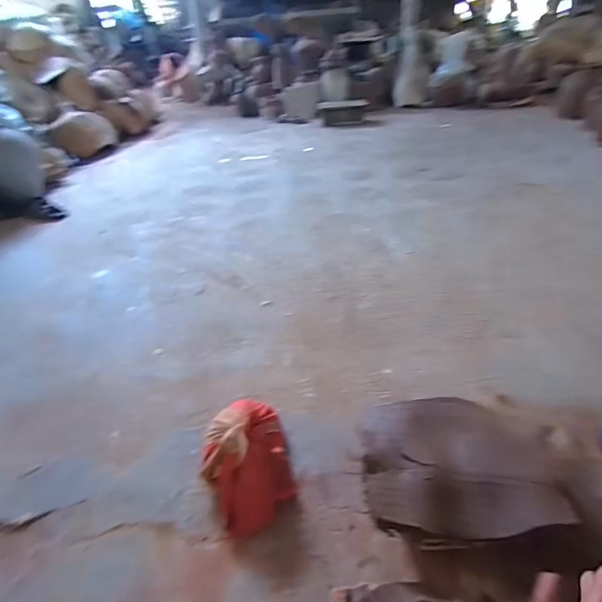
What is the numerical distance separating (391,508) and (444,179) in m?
1.58

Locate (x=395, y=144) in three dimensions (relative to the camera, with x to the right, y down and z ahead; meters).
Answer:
(0.571, -0.942, 2.234)

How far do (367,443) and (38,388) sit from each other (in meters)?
0.80

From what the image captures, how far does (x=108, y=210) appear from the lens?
174.9 centimetres

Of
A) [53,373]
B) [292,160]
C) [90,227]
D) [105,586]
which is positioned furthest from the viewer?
[292,160]

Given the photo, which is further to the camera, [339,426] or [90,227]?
[90,227]

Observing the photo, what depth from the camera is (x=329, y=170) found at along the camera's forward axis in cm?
204.6

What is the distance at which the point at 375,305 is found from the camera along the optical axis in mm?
1139

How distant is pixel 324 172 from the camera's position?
2041 millimetres

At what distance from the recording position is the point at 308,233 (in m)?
1.48

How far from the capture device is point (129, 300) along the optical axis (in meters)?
1.20

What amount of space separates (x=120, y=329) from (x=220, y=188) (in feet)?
3.66

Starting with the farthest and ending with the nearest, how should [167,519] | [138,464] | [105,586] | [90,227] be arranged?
[90,227]
[138,464]
[167,519]
[105,586]

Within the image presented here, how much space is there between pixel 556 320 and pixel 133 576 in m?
1.16

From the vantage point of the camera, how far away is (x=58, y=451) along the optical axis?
0.82 m

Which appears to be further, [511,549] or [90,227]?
[90,227]

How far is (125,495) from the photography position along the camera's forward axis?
0.74m

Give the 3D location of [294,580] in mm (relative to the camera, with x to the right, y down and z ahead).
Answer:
(-10, 446, 589)

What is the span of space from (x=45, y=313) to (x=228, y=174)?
127.8 centimetres

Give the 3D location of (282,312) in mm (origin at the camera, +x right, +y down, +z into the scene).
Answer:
(-55, 35, 1120)

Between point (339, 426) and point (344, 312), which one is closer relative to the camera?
point (339, 426)

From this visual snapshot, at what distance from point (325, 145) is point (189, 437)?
2048 mm

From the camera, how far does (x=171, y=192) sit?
1.93 metres
